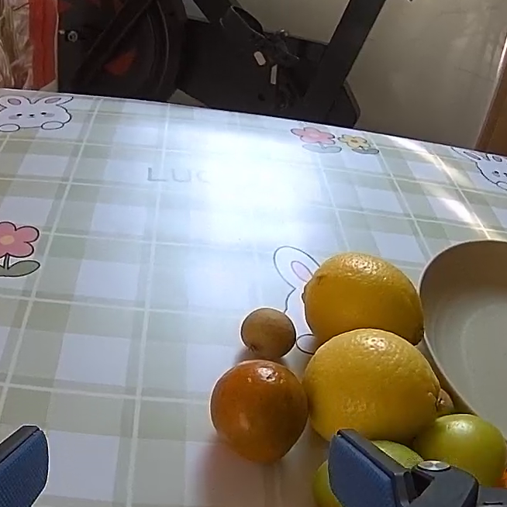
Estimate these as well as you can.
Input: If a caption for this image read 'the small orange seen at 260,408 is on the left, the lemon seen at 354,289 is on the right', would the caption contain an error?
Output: no
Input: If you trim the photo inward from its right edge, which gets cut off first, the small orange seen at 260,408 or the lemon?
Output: the lemon
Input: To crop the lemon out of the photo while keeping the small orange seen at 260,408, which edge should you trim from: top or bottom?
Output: top
